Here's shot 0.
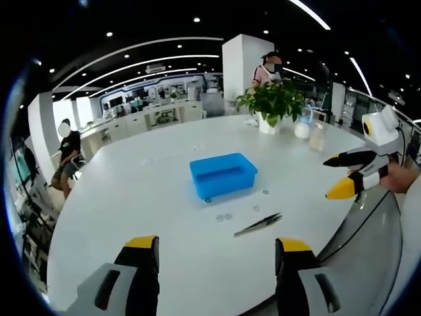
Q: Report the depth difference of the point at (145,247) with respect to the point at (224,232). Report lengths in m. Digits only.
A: -0.20
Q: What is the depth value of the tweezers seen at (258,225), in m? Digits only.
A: 0.29
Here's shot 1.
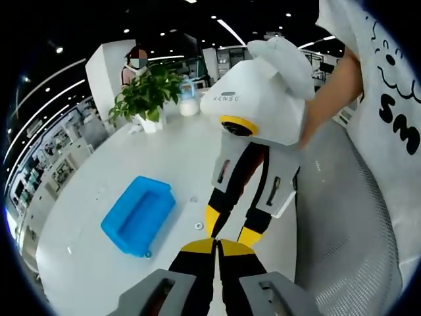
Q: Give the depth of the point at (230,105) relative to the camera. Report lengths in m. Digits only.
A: 0.07
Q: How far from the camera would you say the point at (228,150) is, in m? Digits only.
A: 0.15
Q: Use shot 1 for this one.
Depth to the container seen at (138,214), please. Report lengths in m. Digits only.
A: 0.29
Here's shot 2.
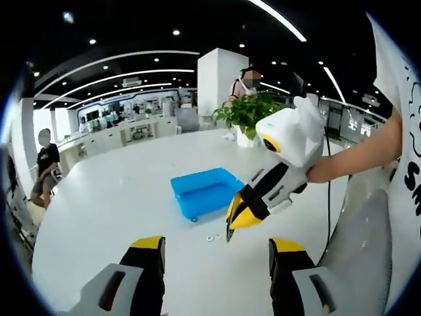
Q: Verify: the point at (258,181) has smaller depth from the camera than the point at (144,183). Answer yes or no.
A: yes
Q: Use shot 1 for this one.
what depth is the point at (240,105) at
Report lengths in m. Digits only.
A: 0.07
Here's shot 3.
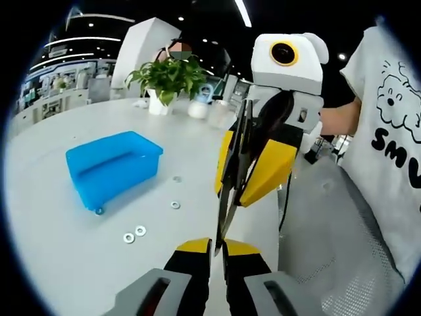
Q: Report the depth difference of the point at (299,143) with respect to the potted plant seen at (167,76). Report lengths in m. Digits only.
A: -0.40
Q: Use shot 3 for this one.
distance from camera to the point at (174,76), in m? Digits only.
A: 0.46
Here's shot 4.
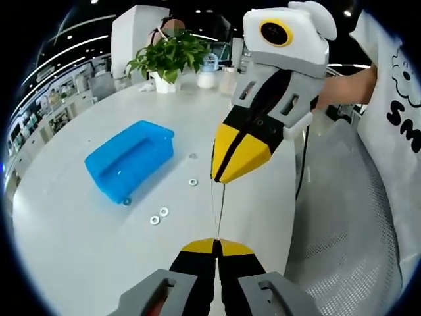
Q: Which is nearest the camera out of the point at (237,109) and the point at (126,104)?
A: point at (237,109)
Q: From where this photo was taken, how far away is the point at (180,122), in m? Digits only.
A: 0.39
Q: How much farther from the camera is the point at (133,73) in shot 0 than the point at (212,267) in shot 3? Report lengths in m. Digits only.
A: 3.30
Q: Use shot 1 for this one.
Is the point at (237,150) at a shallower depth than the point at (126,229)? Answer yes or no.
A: yes
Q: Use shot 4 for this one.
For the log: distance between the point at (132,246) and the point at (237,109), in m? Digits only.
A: 0.22
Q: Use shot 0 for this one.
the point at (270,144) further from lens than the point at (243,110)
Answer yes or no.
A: no
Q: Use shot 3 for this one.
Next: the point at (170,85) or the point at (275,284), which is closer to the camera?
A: point at (275,284)
